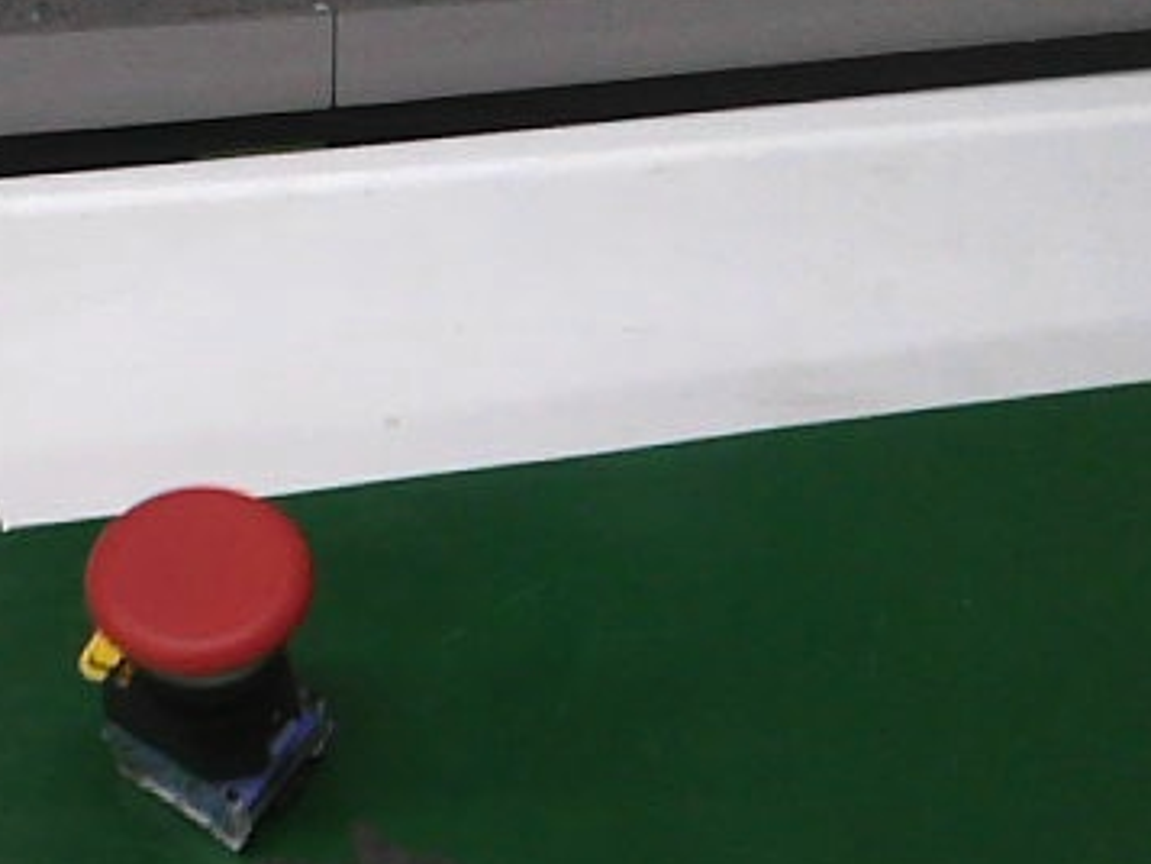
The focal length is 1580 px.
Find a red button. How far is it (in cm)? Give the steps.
Location: (198, 578)
Edges: (85, 583), (311, 583)
Size in the image = 311 − 85 = 226 px
Physical size ≈ 3.9 cm
Distance = focal length × physical size / size in the image = 1580 × 3.9 / 226 = 27.3 cm
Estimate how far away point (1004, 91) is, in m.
0.540
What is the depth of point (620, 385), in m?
0.473
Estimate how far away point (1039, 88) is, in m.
0.541
